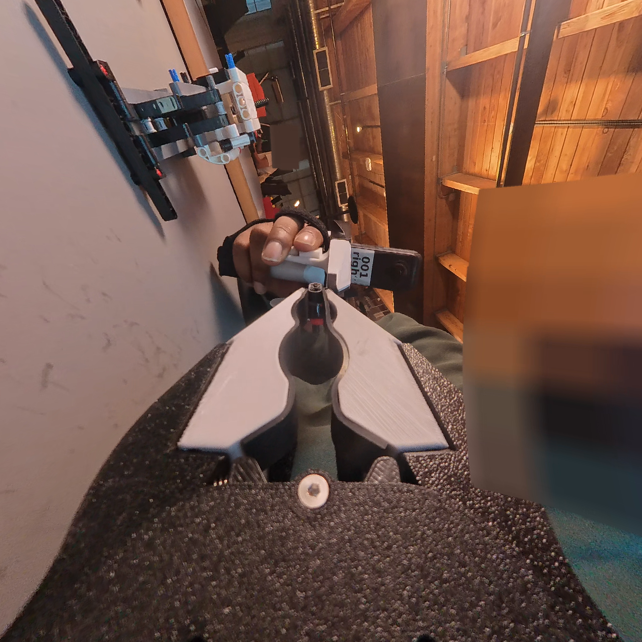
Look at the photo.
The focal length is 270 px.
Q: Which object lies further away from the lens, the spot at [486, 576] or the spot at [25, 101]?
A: spot at [25, 101]
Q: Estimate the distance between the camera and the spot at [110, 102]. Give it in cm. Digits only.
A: 14.3
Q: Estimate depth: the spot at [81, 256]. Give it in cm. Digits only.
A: 10.7
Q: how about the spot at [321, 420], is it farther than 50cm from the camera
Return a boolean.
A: false
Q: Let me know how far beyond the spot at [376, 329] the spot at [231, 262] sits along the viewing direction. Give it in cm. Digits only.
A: 14.8
